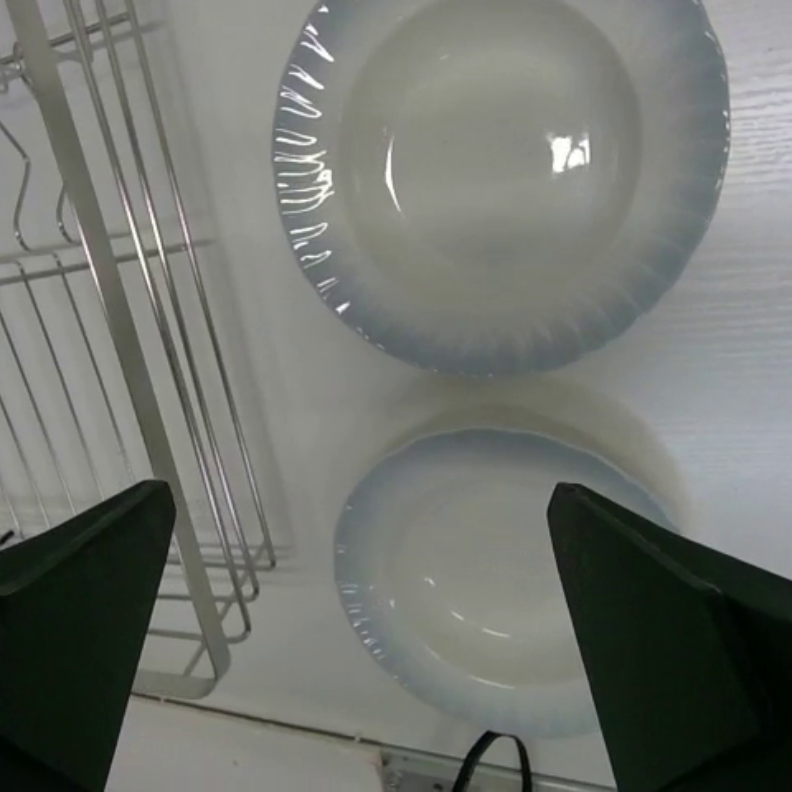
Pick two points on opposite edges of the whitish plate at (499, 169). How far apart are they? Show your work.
Actual span ≈ 19.0 cm
Edge pixels: (276, 188), (718, 188)
Span in the image = 718 - 276 = 442 px
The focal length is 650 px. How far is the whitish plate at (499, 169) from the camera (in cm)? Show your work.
Depth = focal length · actual span / span in the image = 650 · 19.0 / 442 = 27.9 cm
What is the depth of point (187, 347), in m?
0.380
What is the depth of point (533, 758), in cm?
39.3
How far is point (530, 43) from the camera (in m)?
0.267
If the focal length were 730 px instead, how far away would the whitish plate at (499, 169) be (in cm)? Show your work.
Depth = focal length · actual span / span in the image = 730 · 19.0 / 442 = 31.4 cm
